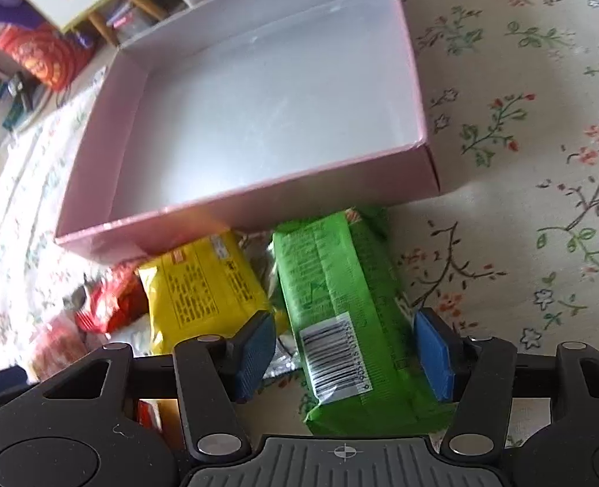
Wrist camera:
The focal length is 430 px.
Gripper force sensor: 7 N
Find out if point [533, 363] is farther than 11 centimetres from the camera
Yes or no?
No.

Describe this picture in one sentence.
A gripper's jaws are on either side of a green packet with a barcode, next to other shiny wrapped packets and an open, empty pink box on a flower-patterned cloth.

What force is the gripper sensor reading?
The gripper force sensor reads 7 N.

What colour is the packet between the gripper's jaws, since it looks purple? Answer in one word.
Green

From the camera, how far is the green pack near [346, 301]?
15.9 centimetres.

